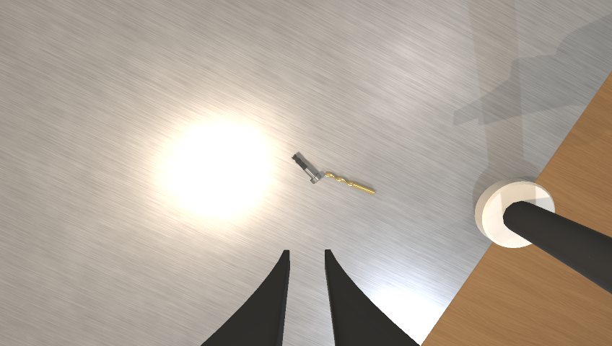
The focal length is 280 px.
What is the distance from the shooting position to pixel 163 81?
35.7cm

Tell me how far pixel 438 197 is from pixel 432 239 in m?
0.06

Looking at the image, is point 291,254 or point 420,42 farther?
point 291,254

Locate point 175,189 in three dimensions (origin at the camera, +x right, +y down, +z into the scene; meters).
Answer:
(-0.181, 0.022, 0.386)

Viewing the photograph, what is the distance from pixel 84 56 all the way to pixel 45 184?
0.616 feet

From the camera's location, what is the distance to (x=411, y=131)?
1.175 ft

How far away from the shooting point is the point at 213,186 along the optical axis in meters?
0.38

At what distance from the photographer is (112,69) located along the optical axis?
0.36 metres

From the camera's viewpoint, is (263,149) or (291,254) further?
(291,254)

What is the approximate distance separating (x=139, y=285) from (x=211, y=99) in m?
0.30

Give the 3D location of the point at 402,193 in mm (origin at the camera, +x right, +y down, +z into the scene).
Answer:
(129, 28, 375)

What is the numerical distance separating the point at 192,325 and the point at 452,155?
451mm

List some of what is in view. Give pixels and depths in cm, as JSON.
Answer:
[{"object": "bolt", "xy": [307, 169], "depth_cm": 36.2}]

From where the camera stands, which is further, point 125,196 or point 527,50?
point 125,196

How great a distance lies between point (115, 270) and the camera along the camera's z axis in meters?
0.42

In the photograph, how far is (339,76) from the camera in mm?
348

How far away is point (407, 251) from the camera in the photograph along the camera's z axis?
0.39m

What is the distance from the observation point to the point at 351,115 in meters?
0.36
